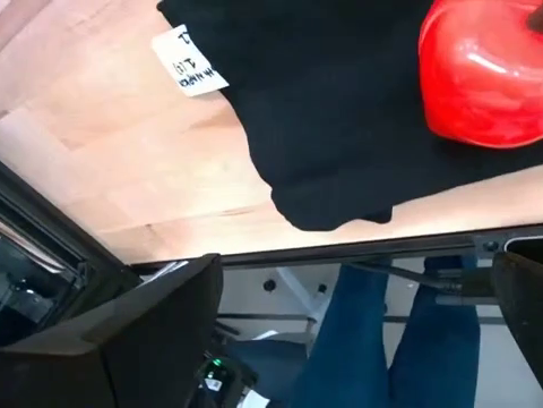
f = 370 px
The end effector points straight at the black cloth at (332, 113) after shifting 8 mm left and 35 mm up.
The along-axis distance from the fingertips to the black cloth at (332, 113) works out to 85 mm.
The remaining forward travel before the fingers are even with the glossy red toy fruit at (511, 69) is 17 mm.
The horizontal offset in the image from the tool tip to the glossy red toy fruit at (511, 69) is 43 mm right.
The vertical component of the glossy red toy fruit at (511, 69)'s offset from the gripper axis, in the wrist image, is 55 mm up.
